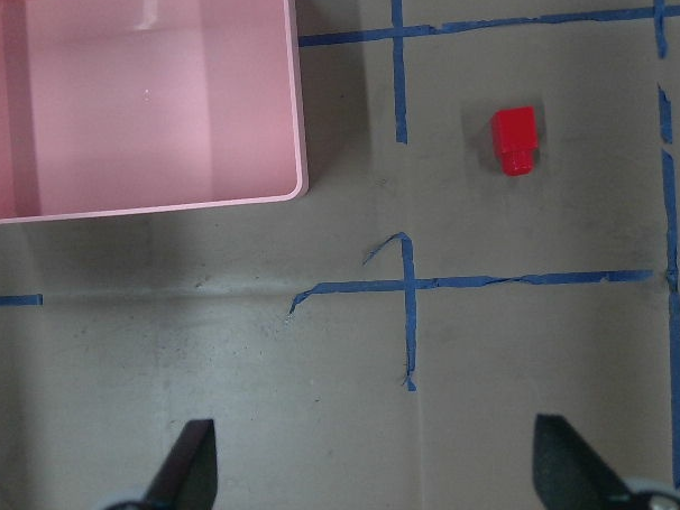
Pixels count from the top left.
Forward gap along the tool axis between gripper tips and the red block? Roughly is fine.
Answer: Approximately 308 mm.
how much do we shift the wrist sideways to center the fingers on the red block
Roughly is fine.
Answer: Right: 144 mm.
